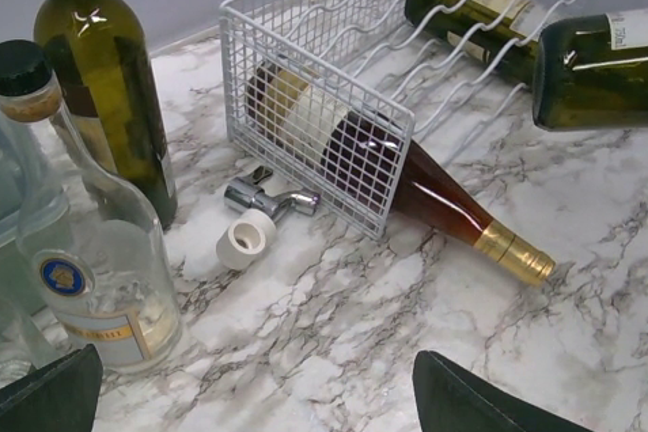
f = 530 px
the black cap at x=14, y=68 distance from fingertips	18.1 cm
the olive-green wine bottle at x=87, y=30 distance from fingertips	29.4 cm
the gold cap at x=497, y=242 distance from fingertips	36.3 cm
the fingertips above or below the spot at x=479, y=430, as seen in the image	above
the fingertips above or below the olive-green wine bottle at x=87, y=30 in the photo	below
